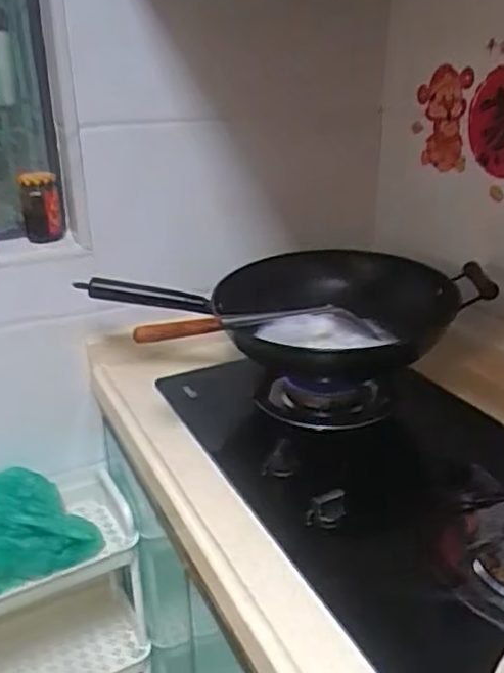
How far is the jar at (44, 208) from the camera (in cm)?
113.0
